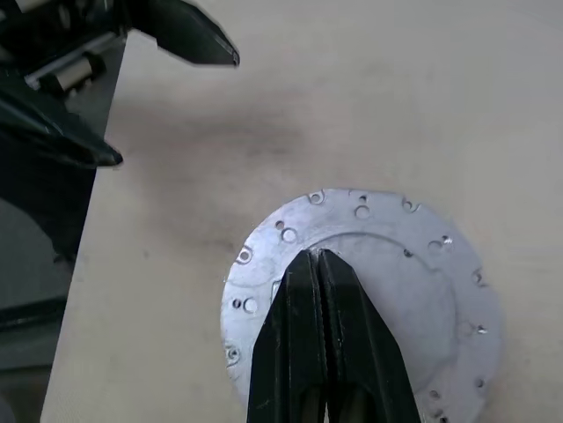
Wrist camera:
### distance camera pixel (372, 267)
10.3 cm

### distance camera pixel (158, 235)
21.9 cm

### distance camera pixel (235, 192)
23.5 cm

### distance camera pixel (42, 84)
16.4 cm

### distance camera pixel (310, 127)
26.1 cm

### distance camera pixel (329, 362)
6.9 cm

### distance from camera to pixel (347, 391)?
6.1 cm

